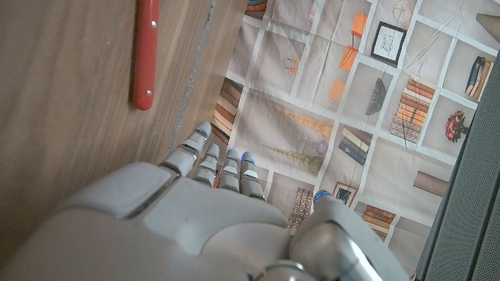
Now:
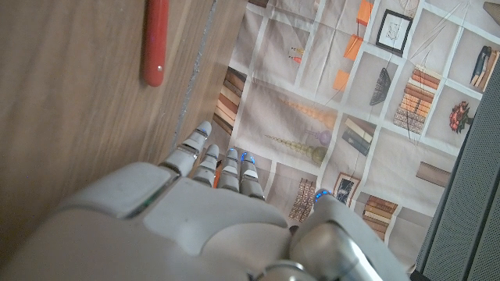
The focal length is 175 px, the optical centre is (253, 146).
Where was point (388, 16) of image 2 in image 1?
[382, 27]
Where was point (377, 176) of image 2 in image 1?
[375, 185]
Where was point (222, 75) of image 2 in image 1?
[218, 86]
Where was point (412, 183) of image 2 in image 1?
[409, 192]
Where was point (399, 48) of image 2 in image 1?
[394, 58]
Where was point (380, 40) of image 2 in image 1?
[375, 52]
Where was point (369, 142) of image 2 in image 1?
[365, 151]
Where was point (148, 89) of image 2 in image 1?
[138, 112]
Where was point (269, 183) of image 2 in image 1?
[266, 192]
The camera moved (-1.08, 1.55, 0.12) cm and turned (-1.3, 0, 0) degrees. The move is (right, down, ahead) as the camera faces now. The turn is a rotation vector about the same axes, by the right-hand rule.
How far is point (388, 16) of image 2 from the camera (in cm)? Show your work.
In image 1: (382, 27)
Lens distortion: small, but non-square pixels can throw off triangulation
Depth ≈ 53.4 cm
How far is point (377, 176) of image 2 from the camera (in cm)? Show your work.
In image 1: (375, 185)
Lens distortion: small
With the camera's turn undone = (375, 185) rotated by (1.3, 0, 0) degrees = (374, 181)
Shift in y = 181 - 176 = 5 px, too small to triangulate
Depth ≈ 58.0 cm
